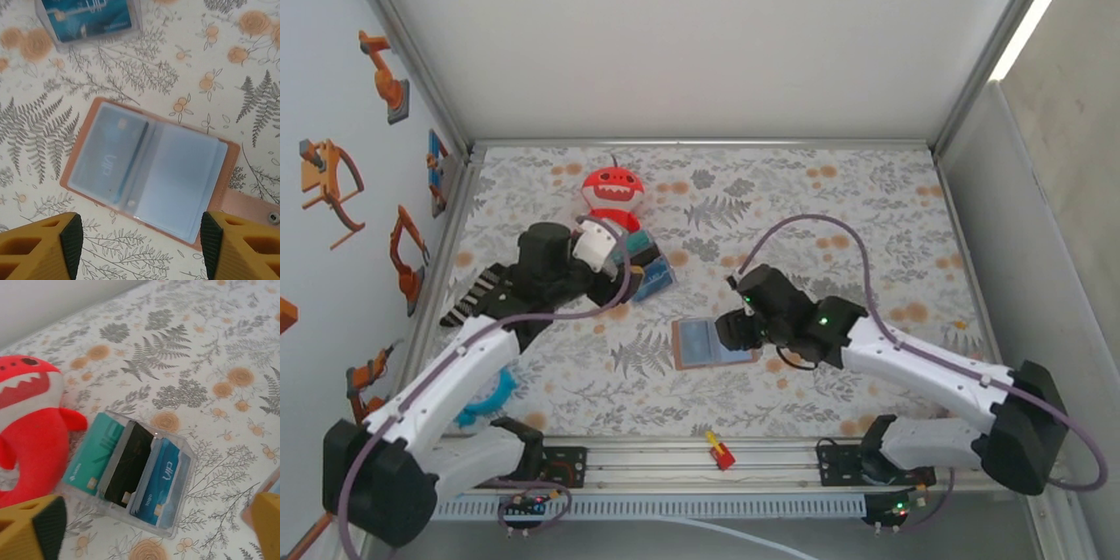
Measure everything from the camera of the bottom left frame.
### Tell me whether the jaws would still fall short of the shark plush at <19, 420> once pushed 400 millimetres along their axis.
no

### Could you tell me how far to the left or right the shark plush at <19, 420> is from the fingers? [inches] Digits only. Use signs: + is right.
-6.3

